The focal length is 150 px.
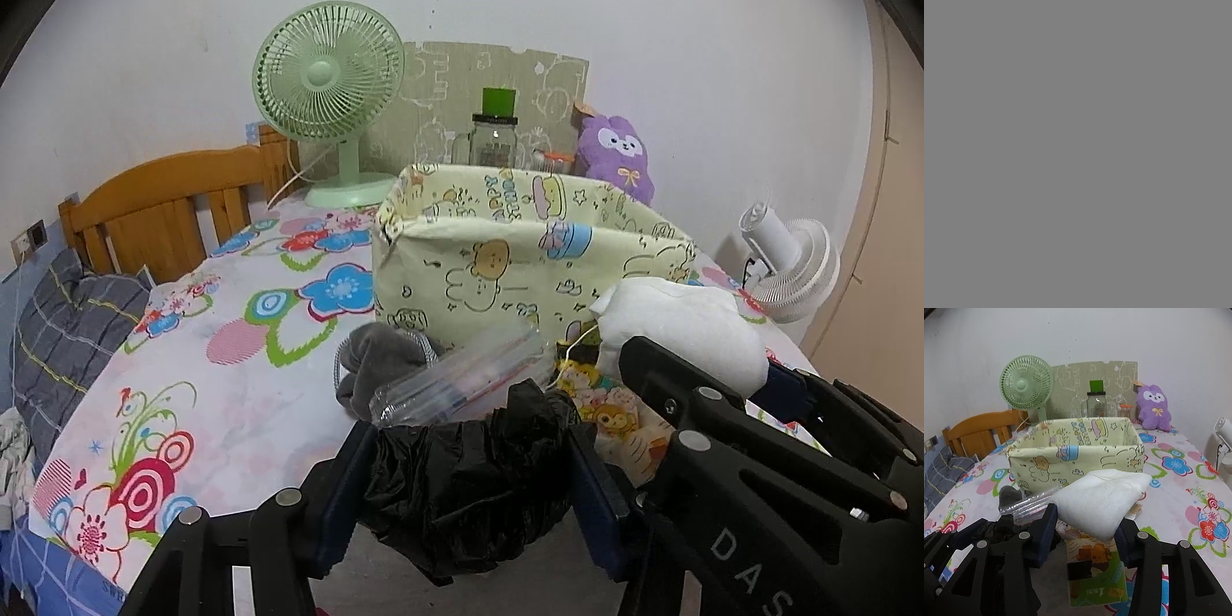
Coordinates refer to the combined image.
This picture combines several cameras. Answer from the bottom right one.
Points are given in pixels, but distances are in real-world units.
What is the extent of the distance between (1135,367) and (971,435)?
3.563 feet

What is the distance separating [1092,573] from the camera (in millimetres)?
101

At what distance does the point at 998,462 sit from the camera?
393 millimetres

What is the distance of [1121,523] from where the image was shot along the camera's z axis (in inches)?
3.42

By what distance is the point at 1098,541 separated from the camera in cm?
12.2

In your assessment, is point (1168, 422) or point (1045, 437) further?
point (1168, 422)

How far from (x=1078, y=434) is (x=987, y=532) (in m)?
0.258

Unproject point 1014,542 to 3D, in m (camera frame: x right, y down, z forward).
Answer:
(-0.036, 0.044, 0.067)

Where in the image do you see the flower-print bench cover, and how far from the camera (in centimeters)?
(1191,488), 21.2 centimeters

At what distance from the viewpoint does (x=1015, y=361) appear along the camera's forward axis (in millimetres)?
390

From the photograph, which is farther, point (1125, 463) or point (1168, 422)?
point (1168, 422)

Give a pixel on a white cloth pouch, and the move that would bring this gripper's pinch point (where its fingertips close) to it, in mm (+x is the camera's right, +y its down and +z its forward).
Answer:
[1100, 500], offset (11, -17, -26)

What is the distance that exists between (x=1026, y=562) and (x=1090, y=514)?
53 mm

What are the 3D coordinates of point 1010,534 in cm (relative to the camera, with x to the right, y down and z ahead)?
(-6.1, 6.3, 10.9)

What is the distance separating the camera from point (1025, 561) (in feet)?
0.189

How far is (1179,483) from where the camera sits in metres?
0.228

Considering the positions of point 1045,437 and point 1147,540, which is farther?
point 1045,437

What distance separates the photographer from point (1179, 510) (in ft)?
0.585

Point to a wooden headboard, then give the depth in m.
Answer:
[982, 431], 0.796 m

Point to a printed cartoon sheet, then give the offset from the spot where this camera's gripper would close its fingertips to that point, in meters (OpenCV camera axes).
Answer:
[1096,576], offset (0.010, 0.056, -0.028)

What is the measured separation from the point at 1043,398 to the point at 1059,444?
0.248 m

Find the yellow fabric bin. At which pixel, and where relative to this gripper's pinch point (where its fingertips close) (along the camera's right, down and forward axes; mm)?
(1077, 452), offset (-6, -55, 50)
